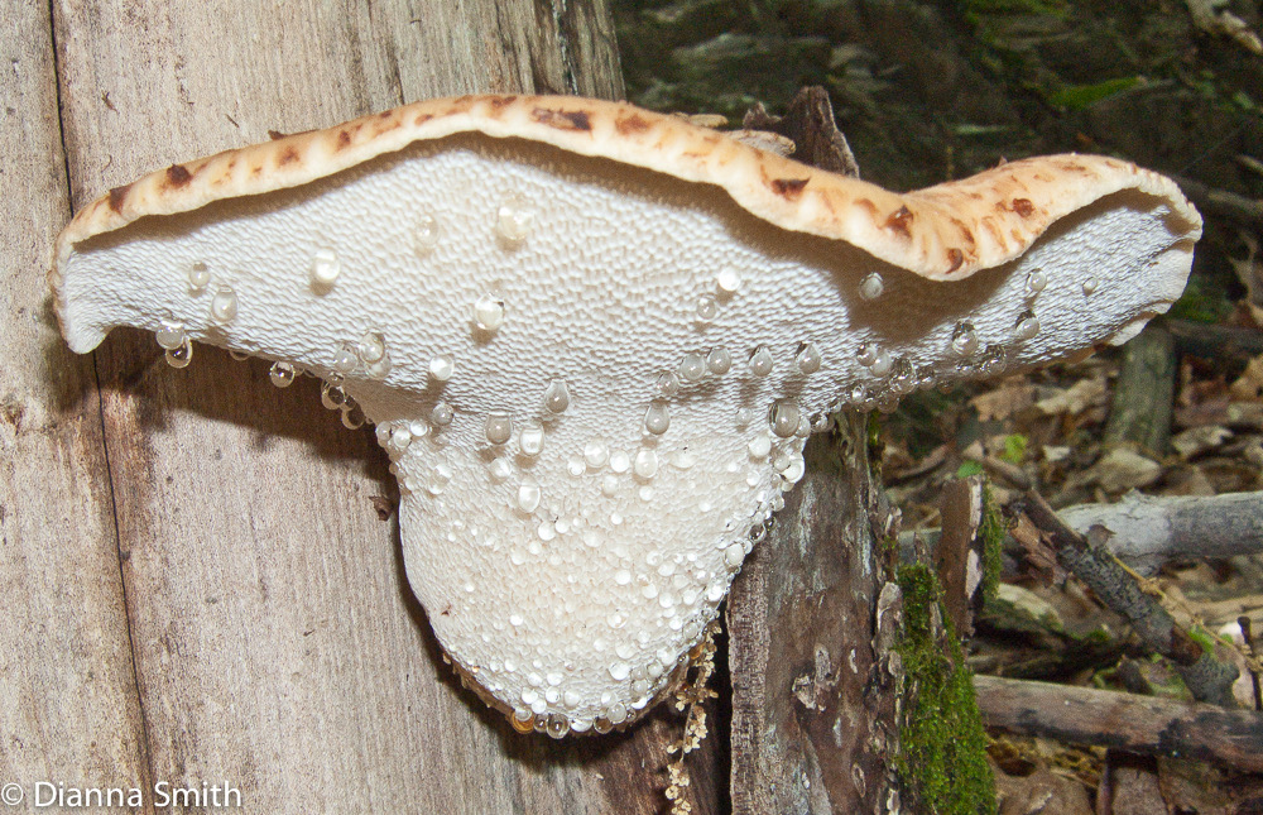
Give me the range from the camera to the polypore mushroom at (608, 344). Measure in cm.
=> Close to 16.6 centimetres.
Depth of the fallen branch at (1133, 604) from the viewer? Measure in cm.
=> The depth is 31.2 centimetres.
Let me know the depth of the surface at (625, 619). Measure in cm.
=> Maybe 20.5 centimetres.
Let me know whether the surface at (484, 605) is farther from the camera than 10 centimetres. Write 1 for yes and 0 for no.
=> 1
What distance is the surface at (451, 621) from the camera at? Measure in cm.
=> It's 21.6 centimetres away.
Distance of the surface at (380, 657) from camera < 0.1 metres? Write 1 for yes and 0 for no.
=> 0
